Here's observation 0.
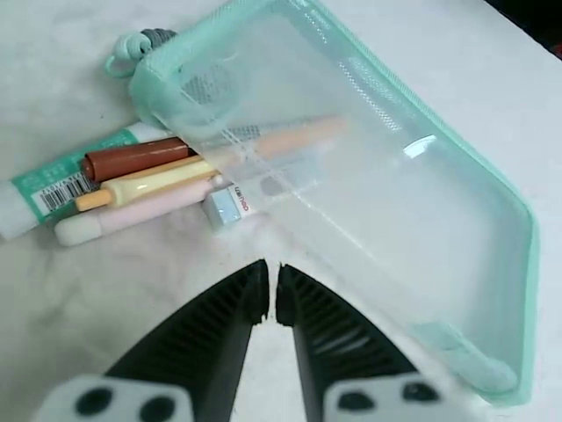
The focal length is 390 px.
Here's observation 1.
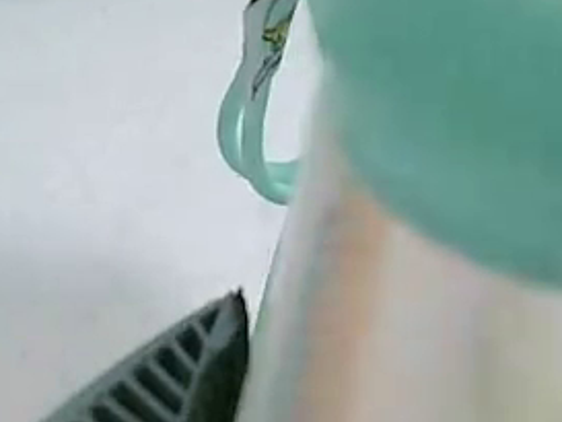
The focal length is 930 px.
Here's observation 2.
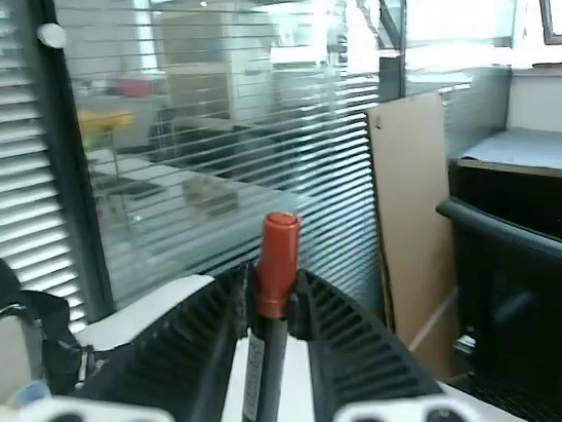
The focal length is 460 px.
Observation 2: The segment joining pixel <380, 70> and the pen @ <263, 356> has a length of 116.6 cm.
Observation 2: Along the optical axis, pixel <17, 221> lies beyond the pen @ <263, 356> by 52.0 cm.
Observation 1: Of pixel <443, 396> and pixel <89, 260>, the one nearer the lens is pixel <443, 396>.
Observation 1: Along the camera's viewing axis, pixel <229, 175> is 32.6 cm out.
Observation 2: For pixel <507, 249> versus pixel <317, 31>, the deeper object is pixel <317, 31>.
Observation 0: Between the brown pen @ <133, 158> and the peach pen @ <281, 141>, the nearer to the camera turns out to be the brown pen.
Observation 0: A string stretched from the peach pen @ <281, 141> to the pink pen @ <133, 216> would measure 9.0 cm.
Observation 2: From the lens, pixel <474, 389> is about 72.7 cm away.
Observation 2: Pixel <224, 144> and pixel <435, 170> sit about 77.0 cm from each other.
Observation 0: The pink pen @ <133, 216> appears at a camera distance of 15.6 cm.
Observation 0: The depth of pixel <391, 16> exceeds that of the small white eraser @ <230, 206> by 12.0 cm.
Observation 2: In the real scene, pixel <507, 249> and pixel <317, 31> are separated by 67.1 cm, point to point.
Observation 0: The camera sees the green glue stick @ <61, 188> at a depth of 15.1 cm.
